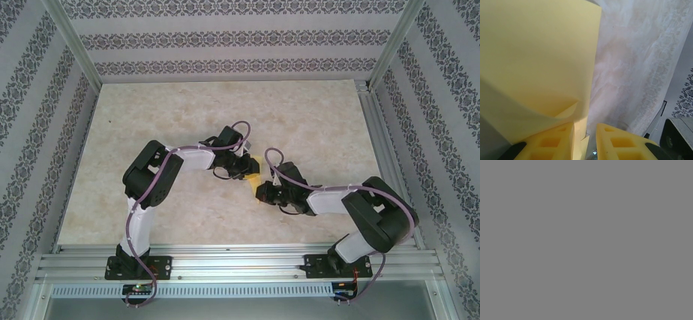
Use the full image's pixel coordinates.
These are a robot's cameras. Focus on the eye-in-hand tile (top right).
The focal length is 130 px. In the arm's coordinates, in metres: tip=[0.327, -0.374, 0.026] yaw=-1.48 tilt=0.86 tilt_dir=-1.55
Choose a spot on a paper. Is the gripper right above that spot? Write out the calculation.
Paper: pixel (537, 56)
Going straight down, the gripper lands at: (577, 123)
Error right in the image ~ -0.021 m
Error up in the image ~ 0.057 m
Image right, in the arm's axes = (cos(yaw), sin(yaw)) = (cos(-1.48), sin(-1.48)) = (0.091, -0.996)
Image up, in the arm's axes = (-sin(yaw), cos(yaw)) = (0.996, 0.091)
Move = error right * image right + error up * image up = -0.021 * (0.091, -0.996) + 0.057 * (0.996, 0.091) = (0.055, 0.026) m
Target = tip + move = (0.327, -0.374) + (0.055, 0.026) = (0.382, -0.348) m
Length of the move = sqrt(0.055**2 + 0.026**2) = 0.061 m
Lined up (within 0.02 m)? 0.061 >= 0.02, so no
